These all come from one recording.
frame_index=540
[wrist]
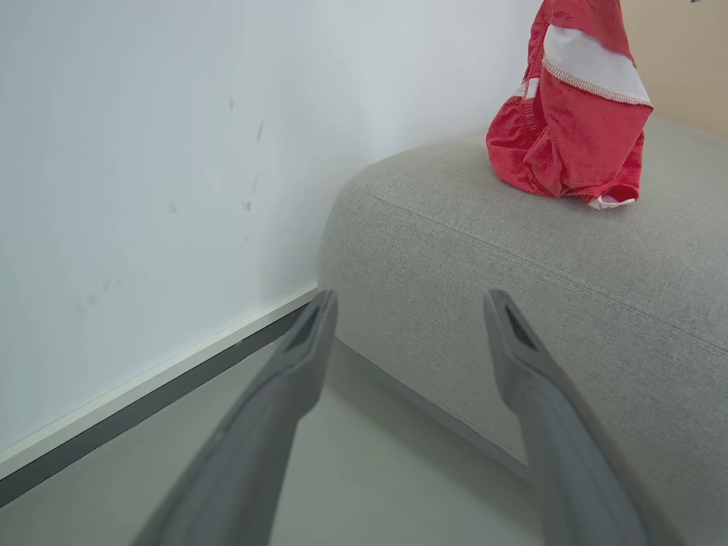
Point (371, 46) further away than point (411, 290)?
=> Yes.
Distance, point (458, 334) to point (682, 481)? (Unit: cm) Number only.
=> 23.5
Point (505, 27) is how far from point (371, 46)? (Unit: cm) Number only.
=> 44.1
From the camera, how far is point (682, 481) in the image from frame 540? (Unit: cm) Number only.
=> 27.0
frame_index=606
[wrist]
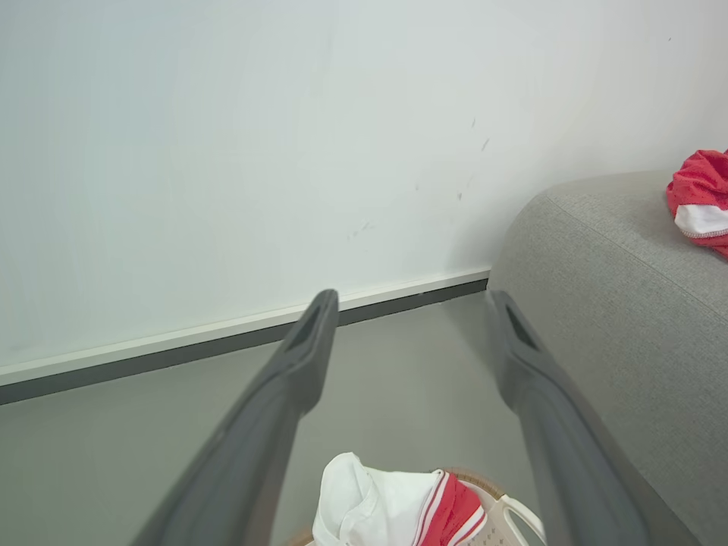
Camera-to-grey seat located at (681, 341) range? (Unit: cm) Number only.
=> 35.5
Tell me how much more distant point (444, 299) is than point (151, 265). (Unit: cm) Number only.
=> 24.9
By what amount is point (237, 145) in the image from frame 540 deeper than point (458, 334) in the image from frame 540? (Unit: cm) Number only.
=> 11.0
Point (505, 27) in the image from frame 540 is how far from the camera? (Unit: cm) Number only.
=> 80.9
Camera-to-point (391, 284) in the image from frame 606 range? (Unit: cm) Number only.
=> 73.2
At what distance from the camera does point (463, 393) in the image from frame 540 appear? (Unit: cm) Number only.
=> 39.5
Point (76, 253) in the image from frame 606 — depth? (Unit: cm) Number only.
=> 51.1
